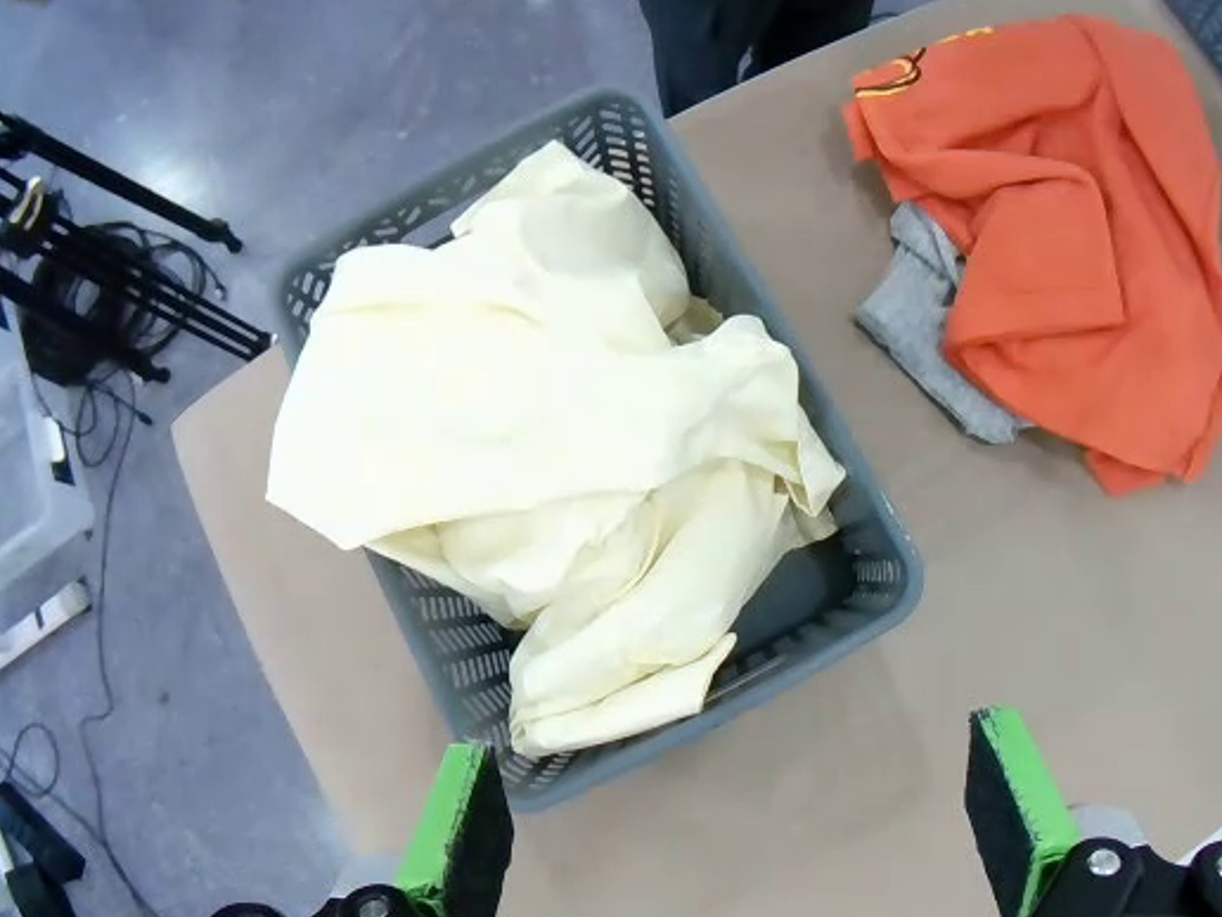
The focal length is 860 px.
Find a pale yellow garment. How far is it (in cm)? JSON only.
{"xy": [519, 413], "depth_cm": 35.1}
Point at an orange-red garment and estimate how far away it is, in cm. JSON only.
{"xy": [1050, 140], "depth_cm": 47.6}
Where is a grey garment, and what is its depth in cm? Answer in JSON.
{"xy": [903, 316], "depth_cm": 49.2}
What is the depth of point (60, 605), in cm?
138.4
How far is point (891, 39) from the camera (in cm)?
53.7
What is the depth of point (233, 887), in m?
1.331
